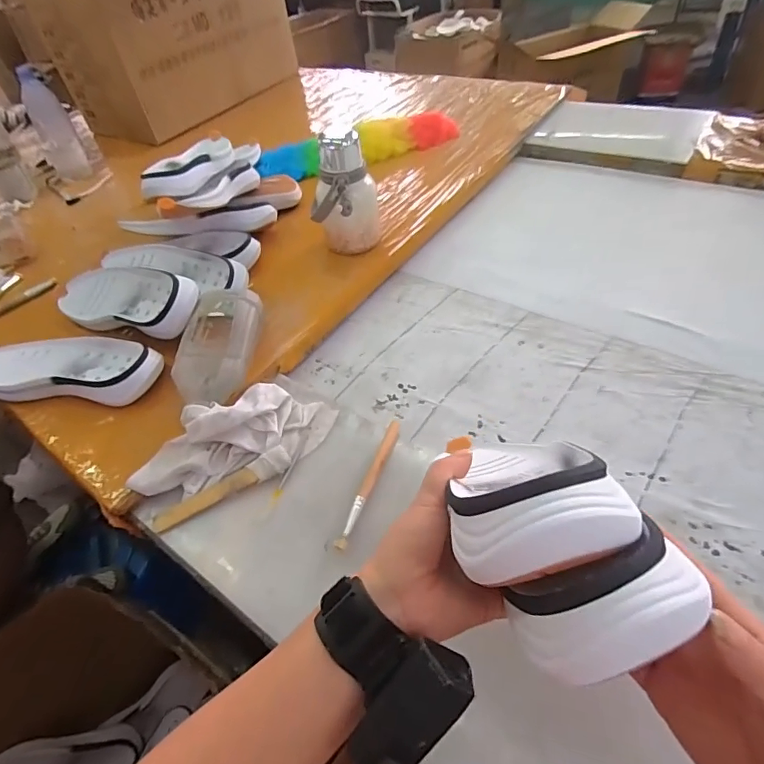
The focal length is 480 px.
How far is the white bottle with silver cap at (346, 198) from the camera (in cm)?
79.8
